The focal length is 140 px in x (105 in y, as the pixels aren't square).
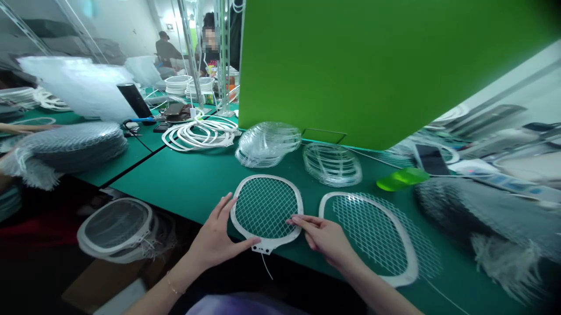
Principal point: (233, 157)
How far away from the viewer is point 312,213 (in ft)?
1.132

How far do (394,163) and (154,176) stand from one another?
2.802 ft

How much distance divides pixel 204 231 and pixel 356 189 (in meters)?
0.446

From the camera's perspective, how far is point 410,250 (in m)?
0.287

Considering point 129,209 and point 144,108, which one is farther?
point 144,108

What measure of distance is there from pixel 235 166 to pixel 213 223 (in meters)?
0.246

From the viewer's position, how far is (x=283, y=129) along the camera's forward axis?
50.2cm

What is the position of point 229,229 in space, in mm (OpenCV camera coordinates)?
(-9, 220, 316)

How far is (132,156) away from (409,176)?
0.850 metres

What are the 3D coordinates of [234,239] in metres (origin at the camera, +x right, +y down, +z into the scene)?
(0.003, 0.235, 0.297)

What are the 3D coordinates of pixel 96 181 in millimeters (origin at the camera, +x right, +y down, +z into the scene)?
(-413, 97, 412)

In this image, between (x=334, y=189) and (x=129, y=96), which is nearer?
(x=334, y=189)

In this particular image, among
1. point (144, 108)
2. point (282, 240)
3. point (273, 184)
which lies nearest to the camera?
point (282, 240)

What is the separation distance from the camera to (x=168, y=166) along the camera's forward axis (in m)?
0.464

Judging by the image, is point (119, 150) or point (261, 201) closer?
point (261, 201)

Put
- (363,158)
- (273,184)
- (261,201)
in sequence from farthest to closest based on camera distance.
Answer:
(363,158), (273,184), (261,201)

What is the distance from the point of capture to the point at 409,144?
561mm

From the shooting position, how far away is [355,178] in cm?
42.8

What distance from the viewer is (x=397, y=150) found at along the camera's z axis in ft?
1.790

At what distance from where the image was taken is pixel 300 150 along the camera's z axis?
0.521 metres

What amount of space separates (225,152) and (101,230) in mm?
494

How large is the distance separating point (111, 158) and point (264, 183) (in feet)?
1.720

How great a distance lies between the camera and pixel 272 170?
18.06 inches
